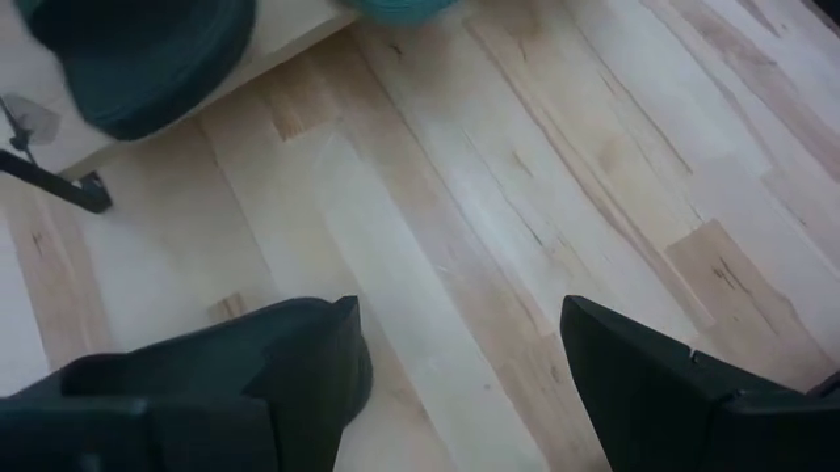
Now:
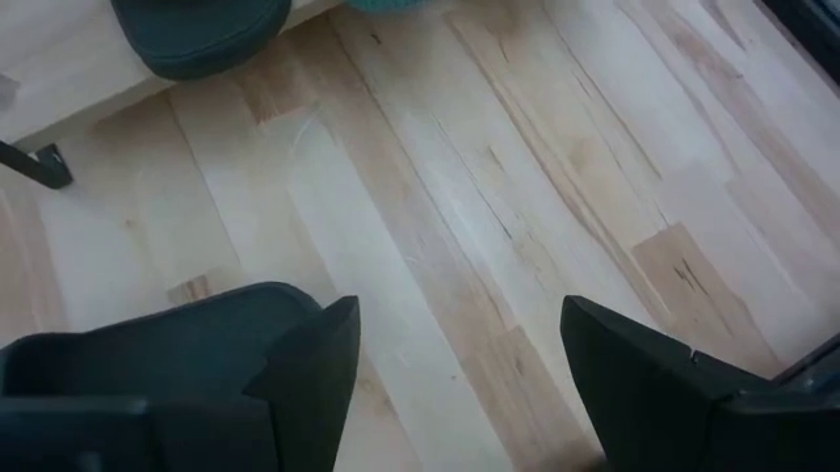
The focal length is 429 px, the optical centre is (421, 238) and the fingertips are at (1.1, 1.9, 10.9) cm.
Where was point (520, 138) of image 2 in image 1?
[546, 141]
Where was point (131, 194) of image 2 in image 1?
[168, 216]
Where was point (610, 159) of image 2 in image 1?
[640, 157]
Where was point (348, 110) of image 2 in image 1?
[371, 124]
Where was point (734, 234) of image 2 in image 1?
[773, 228]
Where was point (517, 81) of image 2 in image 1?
[540, 84]
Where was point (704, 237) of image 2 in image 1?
[741, 234]
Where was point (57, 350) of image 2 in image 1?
[104, 371]
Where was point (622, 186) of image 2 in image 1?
[653, 185]
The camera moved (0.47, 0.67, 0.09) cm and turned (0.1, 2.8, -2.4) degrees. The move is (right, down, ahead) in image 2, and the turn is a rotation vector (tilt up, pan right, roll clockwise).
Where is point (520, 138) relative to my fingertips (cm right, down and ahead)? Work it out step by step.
In image 1: (546, 141)
Lens distortion: small
With the camera's turn undone = (546, 141) rotated by (-0.1, -2.8, 2.4) degrees = (527, 148)
Parallax in y = 148 − 138 = 10 px
Pixels from centre = 148 − 238 = -90 px
Depth = (focal length × move down − pixels from centre × move ahead) / parallax = (429 × 0.67 − (-90) × 0.09) / 10 = (287.43 − (-8.1)) / 10 = 295.53 / 10 = 29.6 cm
Right of the camera = (x − centre x) × depth / focal length = (520 − 421) × 29.6 / 429 = 6.8 cm
Down from the camera = (y − centre y) × depth / focal length = (138 − 238) × 29.6 / 429 = -6.9 cm
Offset = (right, down, depth) − fingertips = (6.8, -6.9, 29.6) − (1.1, 1.9, 10.9) = (5.7, -8.8, 18.7) cm
Would closing now pinch that exact spot? no
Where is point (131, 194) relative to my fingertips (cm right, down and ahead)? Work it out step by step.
In image 1: (168, 216)
Lens distortion: small
With the camera's turn undone = (168, 216) rotated by (-0.1, -2.8, 2.4) degrees = (140, 205)
Parallax in y = 205 − 194 = 11 px
Pixels from centre = 205 − 238 = -33 px
Depth = (focal length × move down − pixels from centre × move ahead) / parallax = (429 × 0.67 − (-33) × 0.09) / 11 = (287.43 − (-2.97)) / 11 = 290.4 / 11 = 26.4 cm
Right of the camera ≈ -18.1 cm
Down from the camera ≈ -2.8 cm
Offset = (right, down, depth) − fingertips = (-18.1, -2.8, 26.4) − (1.1, 1.9, 10.9) = (-19.2, -4.7, 15.5) cm
Would closing now pinch that exact spot? no
